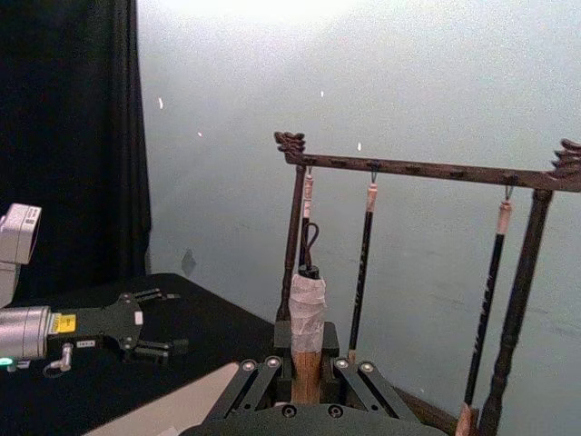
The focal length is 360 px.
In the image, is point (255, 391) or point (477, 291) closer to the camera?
point (255, 391)

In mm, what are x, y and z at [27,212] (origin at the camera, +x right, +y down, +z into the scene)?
(-237, -6, 322)

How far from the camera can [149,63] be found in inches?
37.92

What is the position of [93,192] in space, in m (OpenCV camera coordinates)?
(-0.527, -0.071, 0.958)

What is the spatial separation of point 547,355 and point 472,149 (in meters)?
0.260

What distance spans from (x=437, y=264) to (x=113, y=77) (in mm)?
932

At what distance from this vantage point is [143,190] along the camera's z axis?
1.022 m

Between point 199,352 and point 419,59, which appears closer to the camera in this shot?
point 419,59

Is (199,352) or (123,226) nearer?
(199,352)

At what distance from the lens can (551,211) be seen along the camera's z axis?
0.399 meters

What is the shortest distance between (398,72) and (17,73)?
2.693 ft

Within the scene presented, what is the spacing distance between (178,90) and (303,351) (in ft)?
2.867

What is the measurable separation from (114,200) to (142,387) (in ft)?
2.112

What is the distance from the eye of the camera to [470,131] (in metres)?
0.447

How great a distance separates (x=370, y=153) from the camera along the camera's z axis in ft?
1.786

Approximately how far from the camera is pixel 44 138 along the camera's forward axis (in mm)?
849

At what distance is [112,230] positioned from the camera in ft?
3.326

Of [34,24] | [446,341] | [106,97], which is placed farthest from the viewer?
[106,97]

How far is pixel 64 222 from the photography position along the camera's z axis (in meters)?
0.911

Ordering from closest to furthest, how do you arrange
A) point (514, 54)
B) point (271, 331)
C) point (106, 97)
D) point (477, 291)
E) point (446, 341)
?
1. point (514, 54)
2. point (477, 291)
3. point (446, 341)
4. point (271, 331)
5. point (106, 97)

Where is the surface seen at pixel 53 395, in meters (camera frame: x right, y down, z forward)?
(-0.322, 0.243, 0.485)

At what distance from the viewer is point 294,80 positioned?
2.067ft

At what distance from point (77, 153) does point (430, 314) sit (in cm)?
90.2
